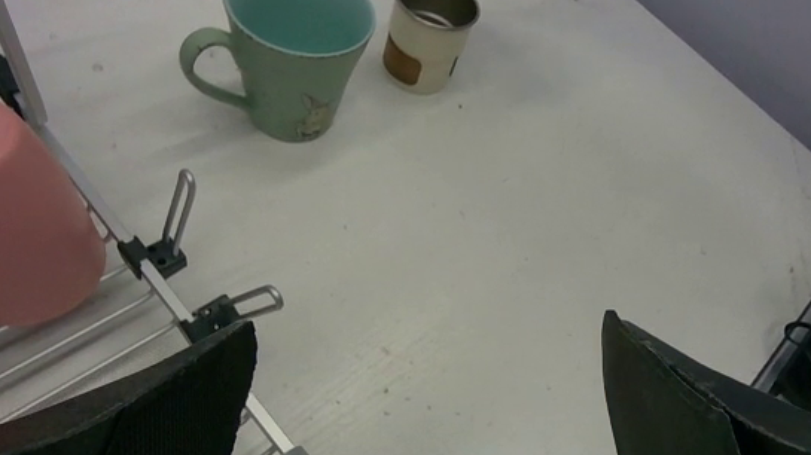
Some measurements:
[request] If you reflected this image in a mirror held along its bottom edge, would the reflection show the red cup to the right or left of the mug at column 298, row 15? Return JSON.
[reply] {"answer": "left"}
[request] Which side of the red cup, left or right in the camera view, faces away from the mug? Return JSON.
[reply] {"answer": "left"}
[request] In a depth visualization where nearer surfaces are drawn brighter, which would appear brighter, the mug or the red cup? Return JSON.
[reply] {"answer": "the red cup"}
